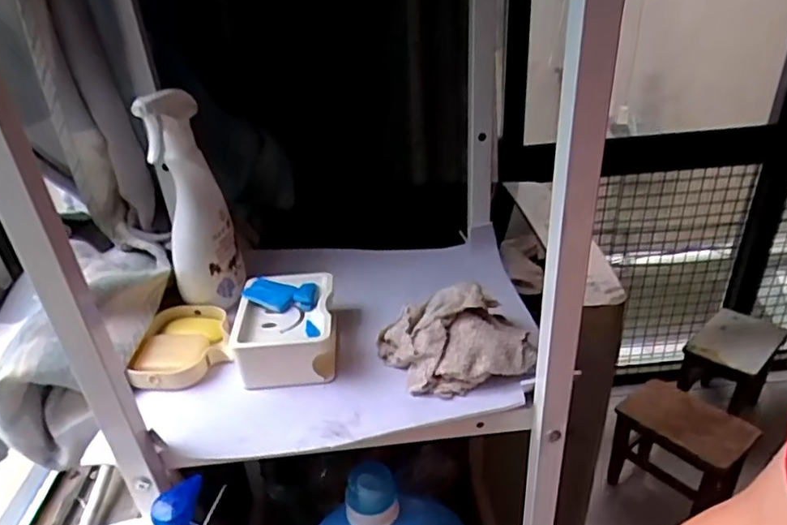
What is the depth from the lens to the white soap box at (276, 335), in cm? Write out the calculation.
Edges: (283, 274), (283, 387)
Actual span across the view ≈ 12.1 cm
Apparent span = 387 - 274 = 113 px
Focal length ≈ 600 px
Depth = focal length · actual span / apparent span = 600 · 12.1 / 113 = 64.2 cm
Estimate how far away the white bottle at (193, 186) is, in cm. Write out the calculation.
Edges: (164, 89), (222, 309)
Actual span across the view ≈ 25.6 cm
Apparent span = √((222 - 164)² + (309 - 89)²) = 228 px
Depth = focal length · actual span / apparent span = 600 · 25.6 / 228 = 67.4 cm
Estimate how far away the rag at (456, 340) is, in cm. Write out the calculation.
Edges: (376, 341), (537, 341)
Actual span across the view ≈ 16.1 cm
Apparent span = 537 - 376 = 161 px
Depth = focal length · actual span / apparent span = 600 · 16.1 / 161 = 60.0 cm
